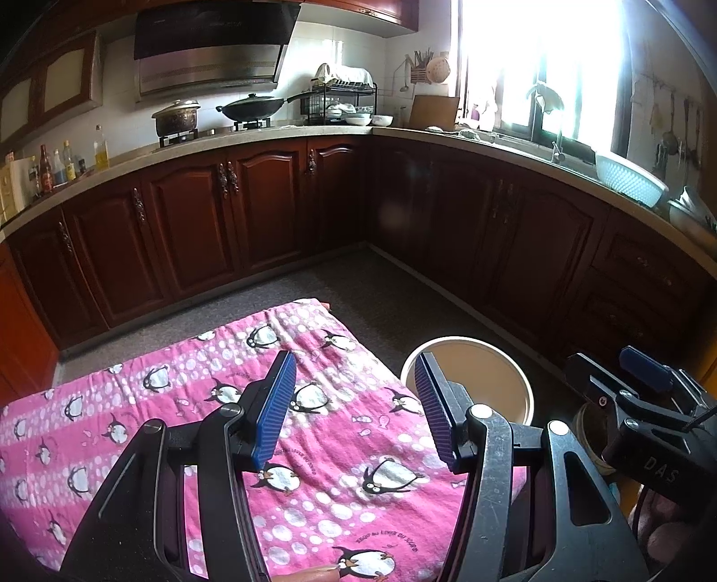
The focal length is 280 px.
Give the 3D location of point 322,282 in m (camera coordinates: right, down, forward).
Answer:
(-0.178, -0.062, 1.498)

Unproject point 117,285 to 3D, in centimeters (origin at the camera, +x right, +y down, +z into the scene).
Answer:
(-109.8, -3.6, 92.6)

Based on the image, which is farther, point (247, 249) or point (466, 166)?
point (247, 249)

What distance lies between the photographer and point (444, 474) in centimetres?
22.5

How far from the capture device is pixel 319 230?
1523mm

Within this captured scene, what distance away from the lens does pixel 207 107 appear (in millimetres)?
1188

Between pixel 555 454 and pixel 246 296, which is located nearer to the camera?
pixel 555 454

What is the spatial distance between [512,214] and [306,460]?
1062mm

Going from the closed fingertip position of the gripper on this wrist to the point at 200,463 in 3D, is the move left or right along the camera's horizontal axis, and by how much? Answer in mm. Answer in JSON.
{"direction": "left", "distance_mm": 40}

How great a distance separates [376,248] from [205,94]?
1.477 m

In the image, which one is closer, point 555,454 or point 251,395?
point 555,454

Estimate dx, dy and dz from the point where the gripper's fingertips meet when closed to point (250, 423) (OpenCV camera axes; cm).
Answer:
(-3.2, 0.5, -5.7)

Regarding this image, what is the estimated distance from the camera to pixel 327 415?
0.317 m

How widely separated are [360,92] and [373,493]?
2045 millimetres

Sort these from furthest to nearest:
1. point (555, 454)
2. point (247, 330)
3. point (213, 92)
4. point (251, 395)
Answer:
1. point (213, 92)
2. point (247, 330)
3. point (251, 395)
4. point (555, 454)

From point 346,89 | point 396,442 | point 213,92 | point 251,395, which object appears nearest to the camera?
point 251,395

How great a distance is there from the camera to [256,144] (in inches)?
41.55

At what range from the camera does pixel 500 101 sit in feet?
4.110

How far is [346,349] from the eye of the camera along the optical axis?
0.406m

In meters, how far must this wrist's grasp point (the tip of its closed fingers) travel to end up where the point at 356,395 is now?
0.232

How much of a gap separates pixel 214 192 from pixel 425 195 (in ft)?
3.244

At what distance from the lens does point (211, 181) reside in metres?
1.020

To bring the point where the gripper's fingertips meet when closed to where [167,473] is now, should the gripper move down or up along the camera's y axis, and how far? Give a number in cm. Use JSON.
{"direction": "down", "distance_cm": 1.7}

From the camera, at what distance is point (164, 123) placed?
0.869m

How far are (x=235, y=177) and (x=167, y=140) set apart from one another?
0.487 metres

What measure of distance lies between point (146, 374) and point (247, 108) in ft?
4.321

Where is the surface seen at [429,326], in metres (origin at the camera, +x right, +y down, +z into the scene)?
(0.344, 0.152, 1.235)
